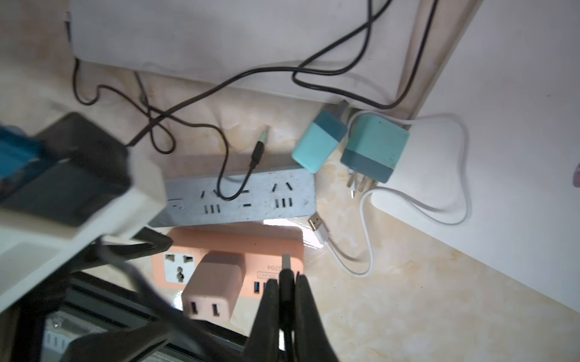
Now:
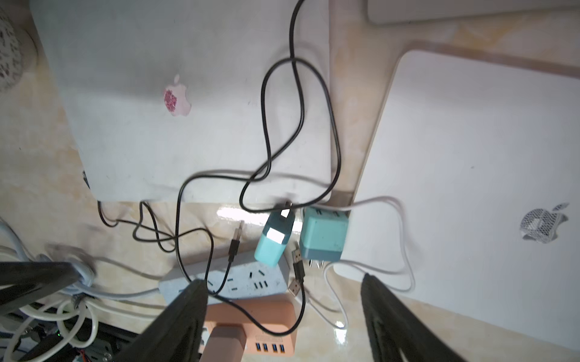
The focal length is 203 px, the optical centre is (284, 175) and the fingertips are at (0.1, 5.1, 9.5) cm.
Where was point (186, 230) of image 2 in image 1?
[195, 122]
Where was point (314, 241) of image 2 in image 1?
[370, 147]
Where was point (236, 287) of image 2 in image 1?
[249, 202]
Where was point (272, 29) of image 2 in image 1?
out of view
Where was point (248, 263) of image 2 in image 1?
[275, 170]
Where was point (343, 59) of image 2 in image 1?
out of view
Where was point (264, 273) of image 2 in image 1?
[293, 187]
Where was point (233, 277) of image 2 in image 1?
[251, 188]
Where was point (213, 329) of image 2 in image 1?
[204, 256]
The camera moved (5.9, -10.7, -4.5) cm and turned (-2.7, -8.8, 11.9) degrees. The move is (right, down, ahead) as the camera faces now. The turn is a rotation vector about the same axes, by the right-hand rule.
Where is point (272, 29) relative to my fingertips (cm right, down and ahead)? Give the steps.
Same point in image 1: out of view, so can't triangulate
Depth: about 17.4 cm
Right of the camera: about -1.0 cm
Down from the camera: about -11.7 cm
Offset = (right, down, depth) - fingertips = (-1.0, -11.7, 17.4) - (0.1, 5.1, 9.5) = (-1.1, -16.8, 7.9) cm
If I closed now, would that point be between the fingertips? no
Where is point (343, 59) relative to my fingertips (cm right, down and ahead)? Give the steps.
Same point in image 1: out of view, so can't triangulate
Depth: about 17.9 cm
Right of the camera: about 5.3 cm
Down from the camera: about -9.6 cm
Offset = (right, down, depth) - fingertips = (5.3, -9.6, 17.9) - (0.1, 5.1, 9.5) = (5.2, -14.7, 8.4) cm
If I closed now, would that point be between the fingertips? no
